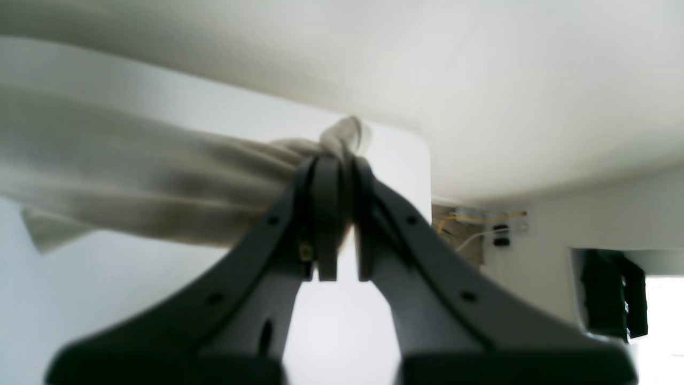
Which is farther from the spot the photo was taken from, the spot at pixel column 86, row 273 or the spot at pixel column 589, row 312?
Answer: the spot at pixel column 589, row 312
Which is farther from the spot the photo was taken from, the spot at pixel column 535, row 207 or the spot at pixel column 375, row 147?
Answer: the spot at pixel column 535, row 207
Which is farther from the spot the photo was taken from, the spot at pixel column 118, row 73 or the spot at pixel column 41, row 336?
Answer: the spot at pixel column 118, row 73
